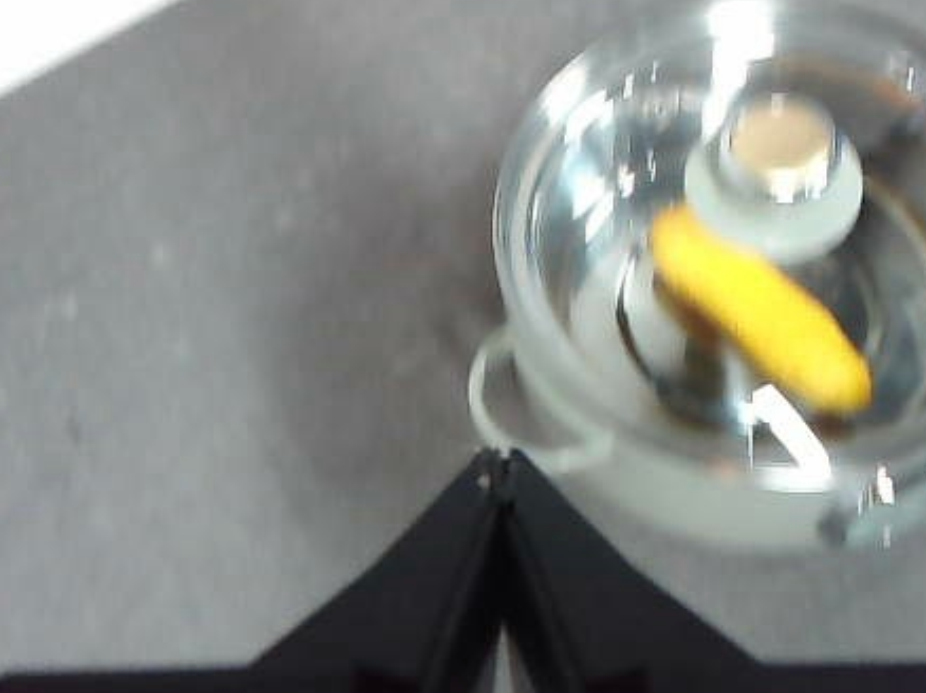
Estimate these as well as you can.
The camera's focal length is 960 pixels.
**Is a left pan the correct fix for the lid seen at (x=922, y=267) being off-centre?
A. no B. yes**
A

**From one position equally far from both, which of the yellow corn seen at (x=776, y=324) or the lid seen at (x=922, y=267) would still fit entirely in the frame at a tighter zoom?
A. the lid B. the yellow corn**
B

**After a horizontal flip of the image, would the lid seen at (x=922, y=267) sit on the right side of the yellow corn seen at (x=776, y=324)?
A. yes B. no**
B

**If I add a logo on one half, which half makes it overlap the yellow corn seen at (x=776, y=324), left or right?
A. right B. left**
A

**Shooting from very close at one fixed distance, which of the lid seen at (x=922, y=267) or the yellow corn seen at (x=776, y=324) would need more photos stitched together to cover all of it?
A. the lid B. the yellow corn**
A

